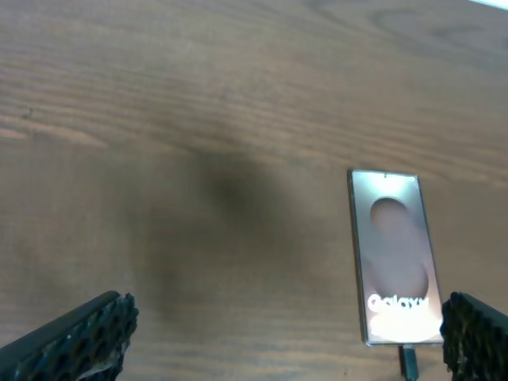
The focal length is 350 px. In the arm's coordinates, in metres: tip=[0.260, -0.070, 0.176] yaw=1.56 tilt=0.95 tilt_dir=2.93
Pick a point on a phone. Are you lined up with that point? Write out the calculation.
Phone: at (399, 300)
Spot straight below the gripper: (219, 345)
Error right in the picture ≈ 0.151 m
Error up in the picture ≈ 0.039 m
Picture right, in the arm's axes = (cos(yaw), sin(yaw)) = (cos(1.56), sin(1.56)) = (0.011, 1.000)
Picture up, in the arm's axes = (-sin(yaw), cos(yaw)) = (-1.000, 0.011)
Move = error right * picture right + error up * picture up = 0.151 * (0.011, 1.000) + 0.039 * (-1.000, 0.011) = (-0.037, 0.151) m
New position = tip + move = (0.260, -0.070) + (-0.037, 0.151) = (0.223, 0.081) m
Distance to move = sqrt((-0.037)^2 + 0.151^2) = 0.155 m
Lined up (within 0.02 m)? 0.155 >= 0.02, so no
